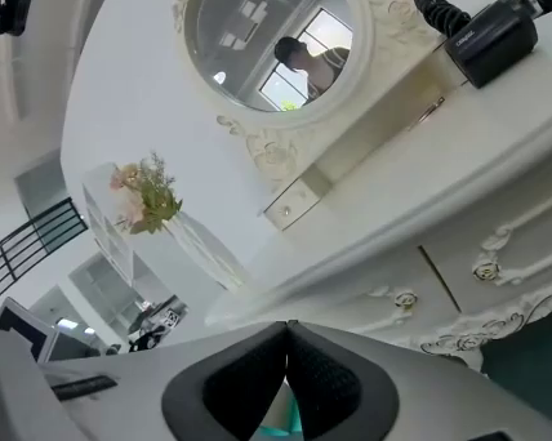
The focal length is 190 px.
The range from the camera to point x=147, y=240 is 1062 mm.
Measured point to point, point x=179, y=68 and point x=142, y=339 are 1383 mm apart.
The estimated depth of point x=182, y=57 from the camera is 515 mm.
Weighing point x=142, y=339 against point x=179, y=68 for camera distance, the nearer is point x=179, y=68.
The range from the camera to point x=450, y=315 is 150 mm.
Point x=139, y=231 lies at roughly 388 mm from the camera.
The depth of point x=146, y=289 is 1427 mm.
